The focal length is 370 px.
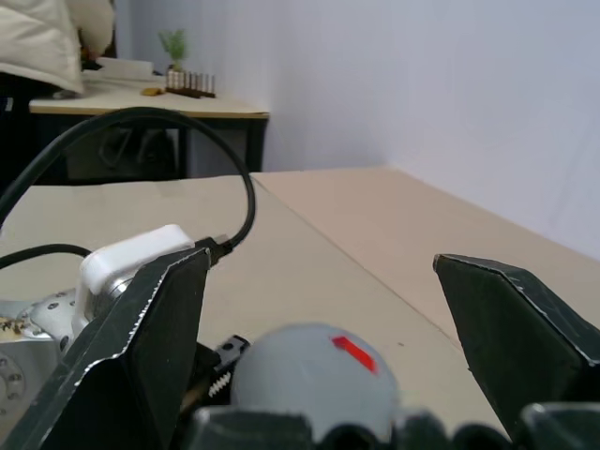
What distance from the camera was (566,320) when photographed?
0.209 ft

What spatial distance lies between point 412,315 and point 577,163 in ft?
1.429

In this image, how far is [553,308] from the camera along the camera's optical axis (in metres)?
0.066

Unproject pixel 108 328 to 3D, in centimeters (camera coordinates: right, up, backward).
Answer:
(-3.1, -1.7, -6.1)

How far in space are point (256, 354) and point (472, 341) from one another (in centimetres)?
7.0

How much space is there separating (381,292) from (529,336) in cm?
37.1

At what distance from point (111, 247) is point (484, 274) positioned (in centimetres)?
13.2

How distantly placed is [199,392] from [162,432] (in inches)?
4.38

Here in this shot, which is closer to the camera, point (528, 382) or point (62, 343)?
point (528, 382)

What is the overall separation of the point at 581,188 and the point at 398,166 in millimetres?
375

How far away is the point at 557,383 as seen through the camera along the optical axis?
0.201 feet

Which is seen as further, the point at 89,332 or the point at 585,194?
the point at 585,194

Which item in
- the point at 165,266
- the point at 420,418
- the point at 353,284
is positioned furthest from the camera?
the point at 353,284

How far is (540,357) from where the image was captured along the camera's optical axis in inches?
2.54

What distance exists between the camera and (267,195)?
662 mm

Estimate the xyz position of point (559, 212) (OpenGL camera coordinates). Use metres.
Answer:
(0.451, 0.019, -0.623)

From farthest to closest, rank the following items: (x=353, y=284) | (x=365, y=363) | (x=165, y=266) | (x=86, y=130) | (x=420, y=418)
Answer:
(x=353, y=284) > (x=86, y=130) > (x=365, y=363) > (x=165, y=266) > (x=420, y=418)

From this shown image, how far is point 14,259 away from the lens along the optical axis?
0.199m

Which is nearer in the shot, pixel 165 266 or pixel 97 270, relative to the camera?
pixel 165 266

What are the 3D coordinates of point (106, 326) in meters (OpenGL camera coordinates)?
(-0.031, -0.017, -0.061)

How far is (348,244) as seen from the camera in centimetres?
52.7

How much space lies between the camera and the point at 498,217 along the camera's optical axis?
0.708 meters

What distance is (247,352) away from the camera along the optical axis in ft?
0.419
